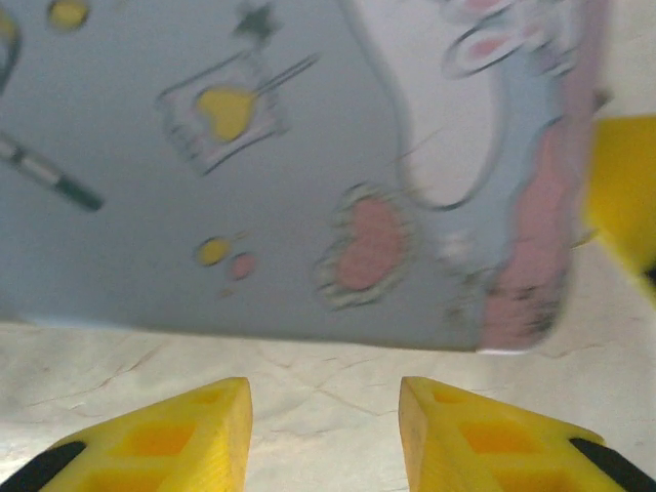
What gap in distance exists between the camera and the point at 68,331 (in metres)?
0.110

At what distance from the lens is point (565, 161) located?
0.289 ft

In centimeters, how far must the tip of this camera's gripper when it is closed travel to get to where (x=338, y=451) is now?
7.0

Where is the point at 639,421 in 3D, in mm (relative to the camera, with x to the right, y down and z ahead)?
(189, 104, 238)

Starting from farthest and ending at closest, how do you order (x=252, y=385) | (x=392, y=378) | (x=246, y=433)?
(x=392, y=378), (x=252, y=385), (x=246, y=433)

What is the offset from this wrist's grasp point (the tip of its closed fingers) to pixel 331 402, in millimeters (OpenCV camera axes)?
(3, 22, 54)

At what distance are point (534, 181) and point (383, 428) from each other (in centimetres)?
11.3

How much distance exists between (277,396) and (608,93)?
0.221 metres

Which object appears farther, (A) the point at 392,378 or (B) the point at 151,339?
(A) the point at 392,378

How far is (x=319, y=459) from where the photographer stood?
0.480 ft

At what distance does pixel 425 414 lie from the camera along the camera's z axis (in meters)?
0.072

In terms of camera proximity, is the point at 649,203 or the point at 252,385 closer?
the point at 649,203

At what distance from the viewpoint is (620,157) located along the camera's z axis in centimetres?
8.7

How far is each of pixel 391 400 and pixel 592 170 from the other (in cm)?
10.9

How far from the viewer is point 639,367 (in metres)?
0.235

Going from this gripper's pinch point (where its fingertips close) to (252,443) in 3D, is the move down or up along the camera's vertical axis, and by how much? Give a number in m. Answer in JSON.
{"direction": "down", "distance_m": 0.031}

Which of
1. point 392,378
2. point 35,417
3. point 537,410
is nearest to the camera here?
point 35,417

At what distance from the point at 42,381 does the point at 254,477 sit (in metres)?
0.073

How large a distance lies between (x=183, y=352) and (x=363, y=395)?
0.228ft

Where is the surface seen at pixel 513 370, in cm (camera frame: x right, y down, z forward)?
(9.0, 5.8, 18.8)

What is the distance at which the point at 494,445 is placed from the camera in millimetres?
73

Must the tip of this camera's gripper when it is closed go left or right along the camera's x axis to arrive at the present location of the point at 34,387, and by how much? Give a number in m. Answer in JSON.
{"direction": "left", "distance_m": 0.078}

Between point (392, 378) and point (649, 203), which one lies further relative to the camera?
point (392, 378)

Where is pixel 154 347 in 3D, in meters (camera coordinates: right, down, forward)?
(-0.050, 0.030, 0.120)

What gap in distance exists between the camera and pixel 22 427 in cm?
10.7

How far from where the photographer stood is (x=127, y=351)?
0.117m
